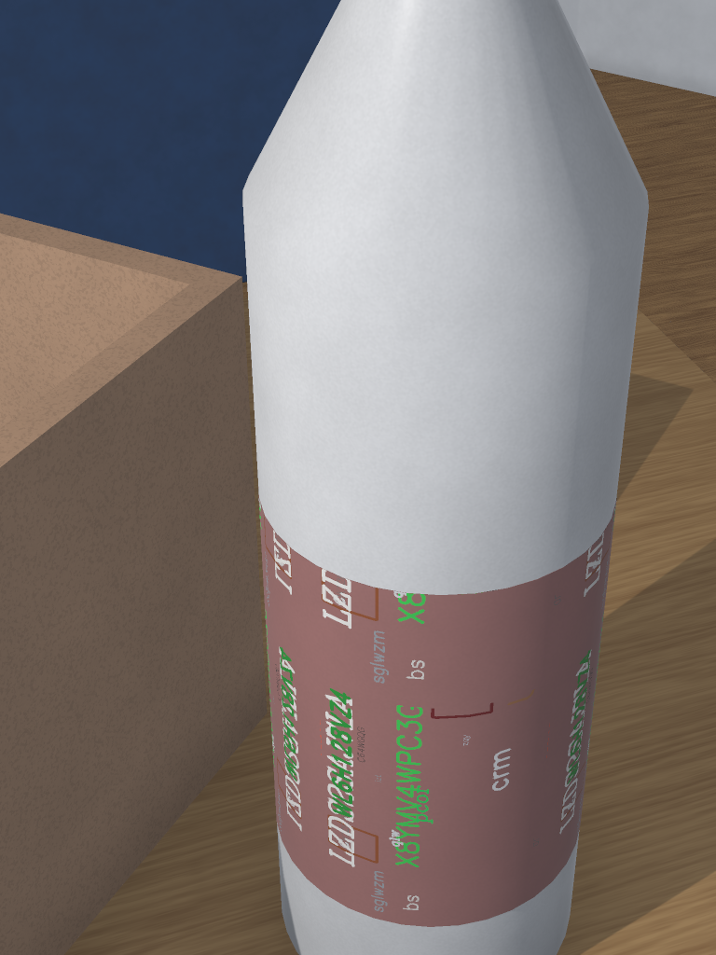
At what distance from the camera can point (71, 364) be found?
1.558 feet

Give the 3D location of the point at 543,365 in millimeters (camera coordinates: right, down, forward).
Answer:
(38, -23, 316)

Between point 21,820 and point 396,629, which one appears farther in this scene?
point 21,820

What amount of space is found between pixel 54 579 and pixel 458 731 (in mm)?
110

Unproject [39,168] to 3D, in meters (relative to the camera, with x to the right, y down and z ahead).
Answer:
(-0.502, -0.487, 2.436)

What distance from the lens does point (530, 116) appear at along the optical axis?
30.0 cm

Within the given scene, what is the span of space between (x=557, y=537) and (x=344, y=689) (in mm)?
66

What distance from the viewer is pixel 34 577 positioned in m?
0.39

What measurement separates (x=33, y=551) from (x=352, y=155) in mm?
139

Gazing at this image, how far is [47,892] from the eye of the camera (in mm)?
435

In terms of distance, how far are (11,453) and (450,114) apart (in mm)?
138

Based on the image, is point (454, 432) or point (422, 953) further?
point (422, 953)

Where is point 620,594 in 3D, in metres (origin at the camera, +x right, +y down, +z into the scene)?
(0.100, 0.044, 0.586)

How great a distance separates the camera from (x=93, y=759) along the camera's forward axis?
0.44 meters

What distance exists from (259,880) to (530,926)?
9.2 cm

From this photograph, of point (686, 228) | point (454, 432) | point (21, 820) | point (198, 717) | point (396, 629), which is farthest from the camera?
point (686, 228)

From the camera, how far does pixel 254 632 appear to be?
20.02 inches

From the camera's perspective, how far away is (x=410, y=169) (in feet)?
0.98

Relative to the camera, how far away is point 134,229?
255.1cm

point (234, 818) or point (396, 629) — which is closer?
point (396, 629)

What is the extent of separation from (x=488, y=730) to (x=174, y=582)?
0.393 feet

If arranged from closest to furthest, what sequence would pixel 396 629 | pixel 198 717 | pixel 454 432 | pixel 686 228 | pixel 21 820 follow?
pixel 454 432 → pixel 396 629 → pixel 21 820 → pixel 198 717 → pixel 686 228

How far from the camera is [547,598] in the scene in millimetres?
356
